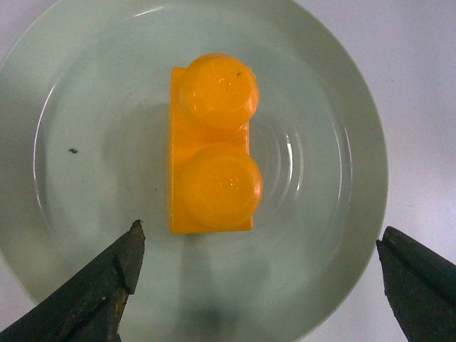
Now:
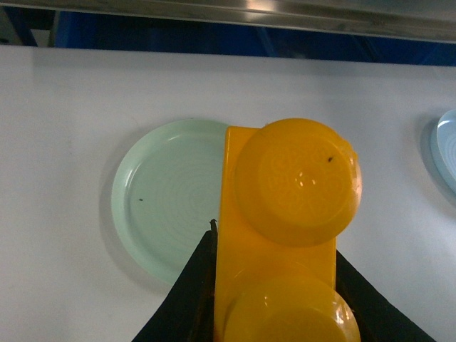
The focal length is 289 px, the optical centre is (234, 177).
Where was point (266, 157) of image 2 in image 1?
moved
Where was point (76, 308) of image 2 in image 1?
out of view
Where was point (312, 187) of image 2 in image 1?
moved
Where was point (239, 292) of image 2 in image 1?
moved
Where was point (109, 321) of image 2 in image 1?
out of view
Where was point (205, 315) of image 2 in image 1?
on the gripper
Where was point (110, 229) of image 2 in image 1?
[47, 202]
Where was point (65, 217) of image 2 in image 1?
out of view
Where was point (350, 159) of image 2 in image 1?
moved
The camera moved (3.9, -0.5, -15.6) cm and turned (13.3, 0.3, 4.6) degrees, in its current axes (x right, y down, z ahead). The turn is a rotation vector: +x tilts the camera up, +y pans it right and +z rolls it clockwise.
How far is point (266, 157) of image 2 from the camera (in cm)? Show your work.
Same point in image 1: it moved, so can't triangulate
Estimated depth: about 6.2 cm
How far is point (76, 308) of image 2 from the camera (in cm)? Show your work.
Same point in image 1: out of view, so can't triangulate
Estimated depth: about 24.1 cm
